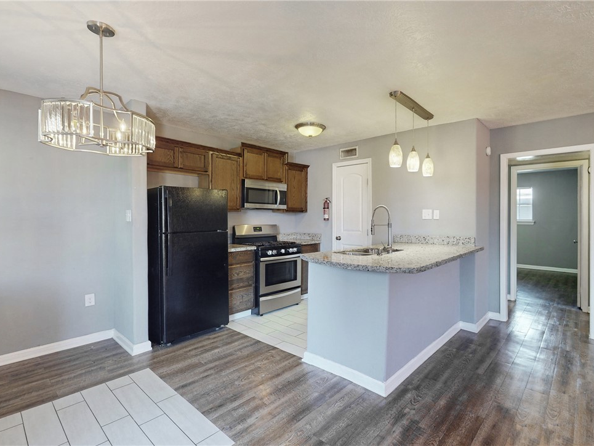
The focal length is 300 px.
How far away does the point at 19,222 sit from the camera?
8.76 feet

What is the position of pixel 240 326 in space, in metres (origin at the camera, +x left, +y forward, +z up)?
(0.67, 3.60, -1.23)

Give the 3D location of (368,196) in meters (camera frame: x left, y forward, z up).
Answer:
(-1.04, 4.37, 0.38)

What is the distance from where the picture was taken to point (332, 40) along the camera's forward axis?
1.88m

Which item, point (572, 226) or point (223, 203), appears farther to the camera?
point (572, 226)

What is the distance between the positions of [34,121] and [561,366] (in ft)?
16.9

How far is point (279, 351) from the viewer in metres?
2.91

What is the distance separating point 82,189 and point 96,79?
3.72ft

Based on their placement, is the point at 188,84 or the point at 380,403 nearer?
the point at 380,403

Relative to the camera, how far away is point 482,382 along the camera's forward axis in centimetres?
234

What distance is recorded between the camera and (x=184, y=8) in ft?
5.28

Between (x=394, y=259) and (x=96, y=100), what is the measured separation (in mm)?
3128

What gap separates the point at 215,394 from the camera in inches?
86.5

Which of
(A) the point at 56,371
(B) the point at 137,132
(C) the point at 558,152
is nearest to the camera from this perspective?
(B) the point at 137,132

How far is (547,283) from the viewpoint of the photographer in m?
5.85

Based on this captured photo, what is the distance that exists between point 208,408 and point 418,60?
2812 mm

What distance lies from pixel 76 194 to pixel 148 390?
201cm

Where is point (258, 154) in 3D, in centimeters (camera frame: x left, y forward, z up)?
(56, 442, 101)

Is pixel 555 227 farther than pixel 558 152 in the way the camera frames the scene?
Yes

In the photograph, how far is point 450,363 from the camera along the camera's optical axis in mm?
2665

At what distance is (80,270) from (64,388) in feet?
3.75

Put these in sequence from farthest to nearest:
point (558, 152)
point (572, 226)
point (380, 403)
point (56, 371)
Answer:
point (572, 226)
point (558, 152)
point (56, 371)
point (380, 403)

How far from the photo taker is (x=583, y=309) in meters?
4.08
